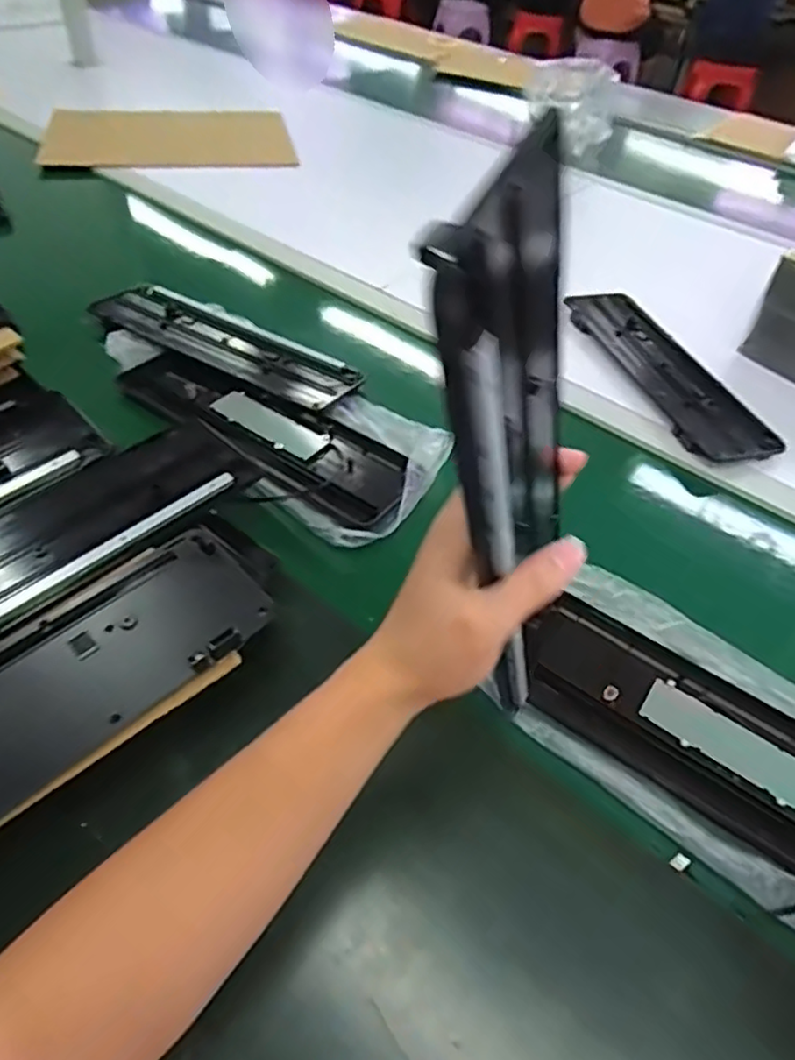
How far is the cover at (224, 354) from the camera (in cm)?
78.1
